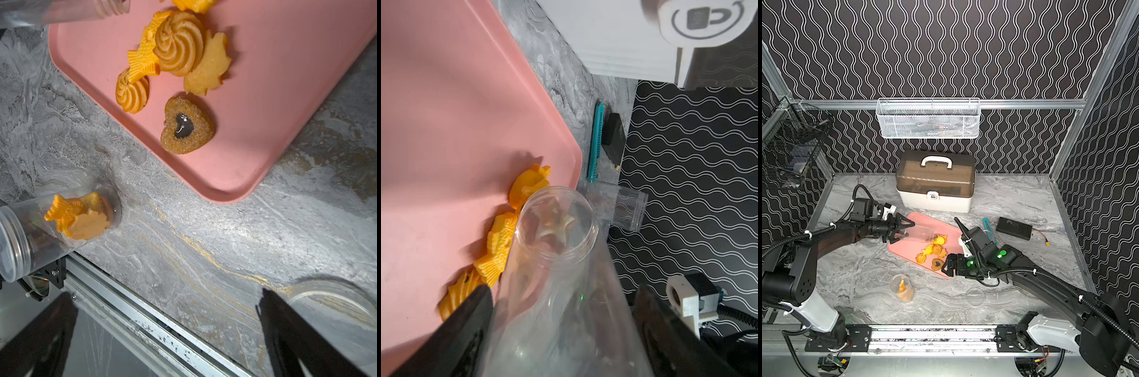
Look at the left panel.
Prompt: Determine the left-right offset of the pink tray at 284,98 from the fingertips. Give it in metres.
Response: Right by 0.081 metres

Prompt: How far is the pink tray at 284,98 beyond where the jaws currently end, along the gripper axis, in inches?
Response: 3.8 inches

